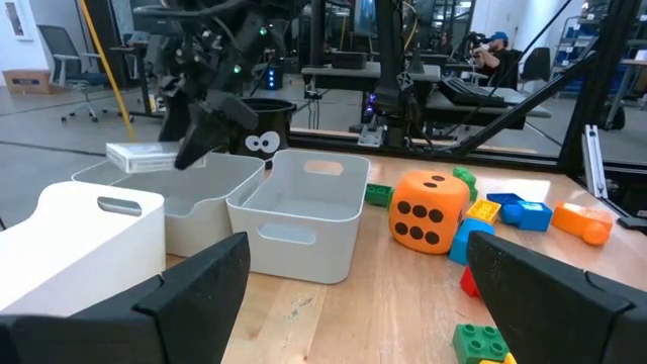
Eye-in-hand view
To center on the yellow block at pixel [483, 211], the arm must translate right.
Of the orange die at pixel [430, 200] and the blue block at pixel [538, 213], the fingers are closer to the orange die.
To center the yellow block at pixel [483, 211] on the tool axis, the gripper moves 201 millimetres right and 128 millimetres down.
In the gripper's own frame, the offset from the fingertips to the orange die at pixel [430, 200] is 108 millimetres right, 89 millimetres down and 251 millimetres forward.
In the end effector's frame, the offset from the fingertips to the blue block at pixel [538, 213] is 282 millimetres right, 135 millimetres down and 314 millimetres forward.
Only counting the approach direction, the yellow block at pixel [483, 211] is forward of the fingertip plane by 305 millimetres.
